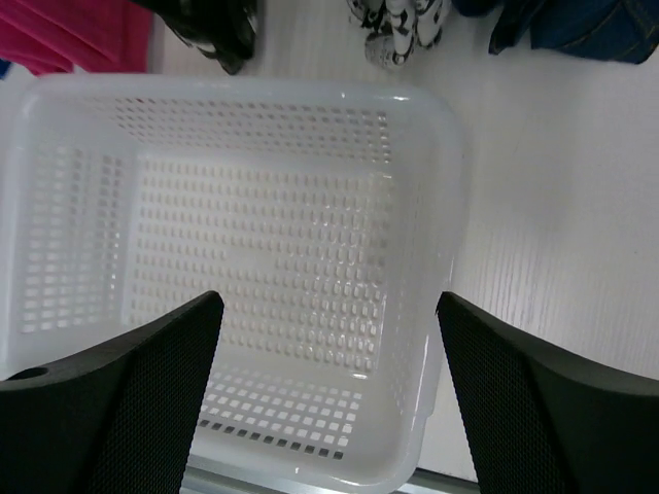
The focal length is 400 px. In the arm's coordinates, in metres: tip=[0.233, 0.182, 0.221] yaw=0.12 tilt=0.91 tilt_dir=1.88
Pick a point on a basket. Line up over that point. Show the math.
Basket: at (301, 200)
Going straight down, the gripper lands at: (392, 268)
Offset right in the picture ~ -0.084 m
Offset up in the picture ~ 0.063 m
Picture right, in the arm's axes = (cos(yaw), sin(yaw)) = (cos(0.12), sin(0.12)) = (0.993, 0.120)
Picture up, in the arm's axes = (-sin(yaw), cos(yaw)) = (-0.120, 0.993)
Move = offset right * picture right + offset up * picture up = -0.084 * (0.993, 0.120) + 0.063 * (-0.120, 0.993) = (-0.091, 0.052) m
Target = tip + move = (0.233, 0.182) + (-0.091, 0.052) = (0.142, 0.234) m
Length of the move = sqrt((-0.091)**2 + 0.052**2) = 0.105 m
Lined up already (within 0.02 m)? 0.105 >= 0.02, so no
